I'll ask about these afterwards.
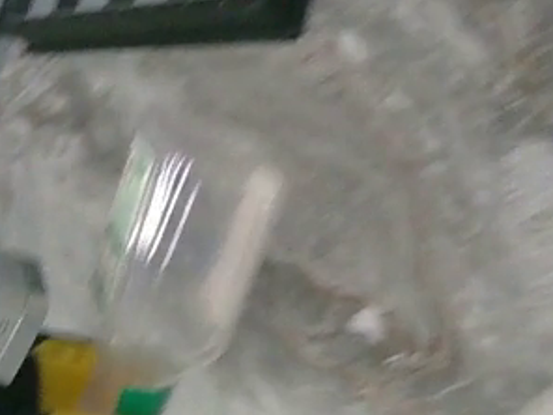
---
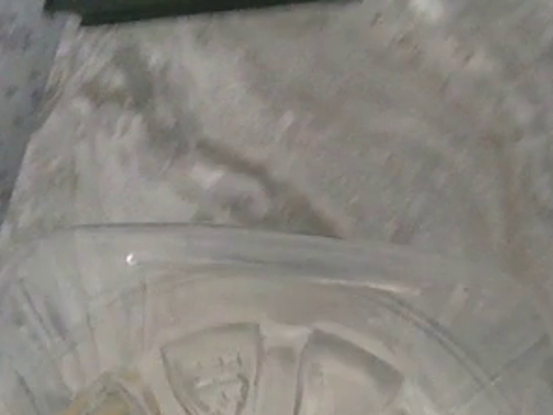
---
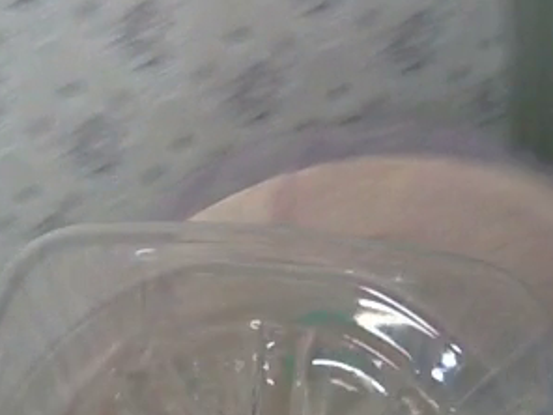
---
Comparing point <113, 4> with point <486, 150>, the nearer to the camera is point <113, 4>.
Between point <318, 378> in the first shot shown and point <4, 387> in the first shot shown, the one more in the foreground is point <4, 387> in the first shot shown.
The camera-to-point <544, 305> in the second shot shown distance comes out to 0.332 m.
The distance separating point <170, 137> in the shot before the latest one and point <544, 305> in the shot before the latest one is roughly 0.320 m.
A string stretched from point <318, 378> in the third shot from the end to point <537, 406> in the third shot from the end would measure 0.121 m.
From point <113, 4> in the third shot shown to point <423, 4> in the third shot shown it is 0.207 m.
